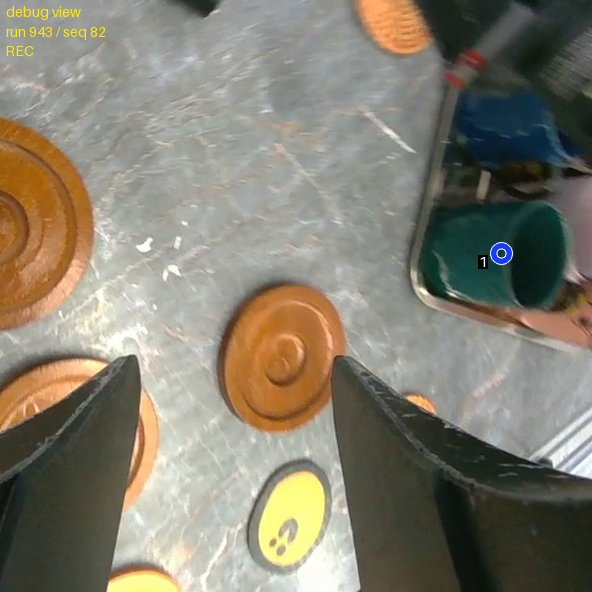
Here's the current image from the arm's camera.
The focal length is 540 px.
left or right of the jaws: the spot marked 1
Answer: For the spot marked 1, it's right.
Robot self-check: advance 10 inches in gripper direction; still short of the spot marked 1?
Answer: Nope
